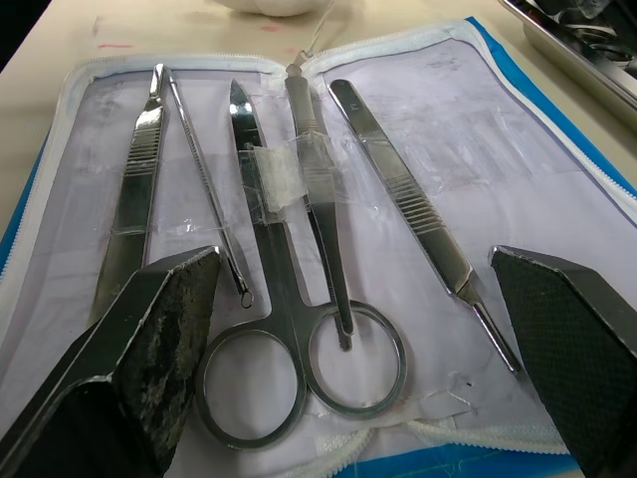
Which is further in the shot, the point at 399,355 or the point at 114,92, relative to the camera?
the point at 114,92

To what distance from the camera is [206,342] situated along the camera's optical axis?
0.086 m

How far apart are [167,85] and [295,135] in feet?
0.195

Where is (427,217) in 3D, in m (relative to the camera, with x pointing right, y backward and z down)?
(0.031, -0.111, -0.005)

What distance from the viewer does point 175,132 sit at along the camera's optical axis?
13.4 cm

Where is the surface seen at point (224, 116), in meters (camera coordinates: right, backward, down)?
(-0.034, -0.141, -0.044)

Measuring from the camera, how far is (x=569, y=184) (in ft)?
0.388

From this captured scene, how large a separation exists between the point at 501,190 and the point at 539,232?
0.017 m

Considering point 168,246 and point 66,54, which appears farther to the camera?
point 66,54

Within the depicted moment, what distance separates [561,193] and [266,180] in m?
0.090

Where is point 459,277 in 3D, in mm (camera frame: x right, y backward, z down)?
(36, -100, 10)

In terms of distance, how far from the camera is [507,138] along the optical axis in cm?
13.2

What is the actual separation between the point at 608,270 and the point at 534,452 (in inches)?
2.10

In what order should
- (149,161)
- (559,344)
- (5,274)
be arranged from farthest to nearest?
(149,161) → (5,274) → (559,344)

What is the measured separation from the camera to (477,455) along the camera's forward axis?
0.078 meters

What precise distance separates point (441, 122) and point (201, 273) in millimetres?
102

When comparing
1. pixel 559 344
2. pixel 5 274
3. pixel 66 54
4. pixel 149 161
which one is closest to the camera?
pixel 559 344

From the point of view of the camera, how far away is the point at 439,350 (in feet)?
0.300

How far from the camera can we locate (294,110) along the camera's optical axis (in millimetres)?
141

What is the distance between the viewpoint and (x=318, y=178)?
0.119 metres

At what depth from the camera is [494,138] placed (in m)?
0.133

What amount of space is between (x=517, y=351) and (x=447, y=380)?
0.019m

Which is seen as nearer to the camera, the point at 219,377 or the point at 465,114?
the point at 219,377
